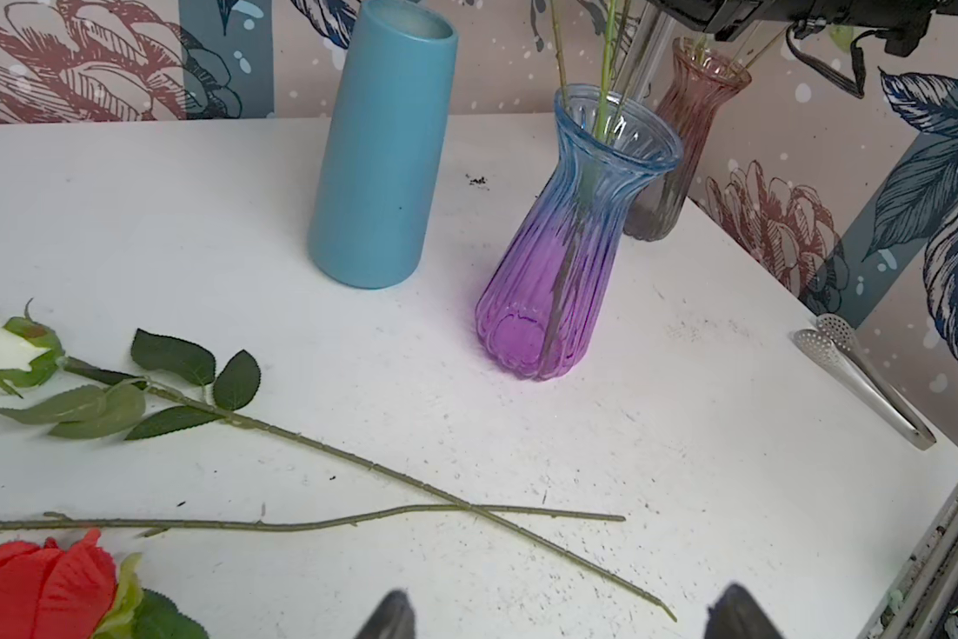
Toward the plain blue vase: does the red rose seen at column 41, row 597 go closer to the camera or farther from the camera?
=> farther
With the plain blue vase as the goal, is the required motion of the red rose to the left or to the right in the image?
=> right
Considering only the image's vertical axis, to reach the red rose, which way does the plain blue vase need to move?
=> down
